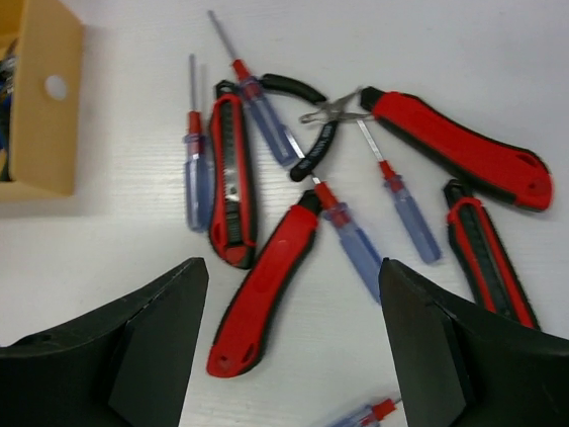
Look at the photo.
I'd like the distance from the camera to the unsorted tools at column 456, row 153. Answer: around 28.2 centimetres
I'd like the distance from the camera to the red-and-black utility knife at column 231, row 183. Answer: around 31.8 centimetres
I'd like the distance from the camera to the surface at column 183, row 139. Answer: around 33.6 centimetres
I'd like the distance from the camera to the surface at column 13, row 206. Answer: around 37.9 centimetres
